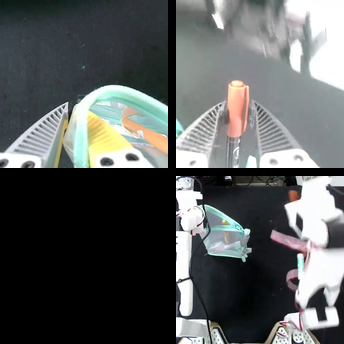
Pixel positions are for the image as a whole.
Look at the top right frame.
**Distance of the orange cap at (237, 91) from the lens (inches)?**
4.9 inches

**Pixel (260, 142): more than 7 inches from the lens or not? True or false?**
false

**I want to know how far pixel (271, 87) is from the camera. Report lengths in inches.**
17.8 inches

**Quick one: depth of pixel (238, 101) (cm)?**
12.6 centimeters

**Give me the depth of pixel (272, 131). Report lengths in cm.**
9.8 centimeters

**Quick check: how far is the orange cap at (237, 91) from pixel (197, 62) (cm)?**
34.5 centimeters

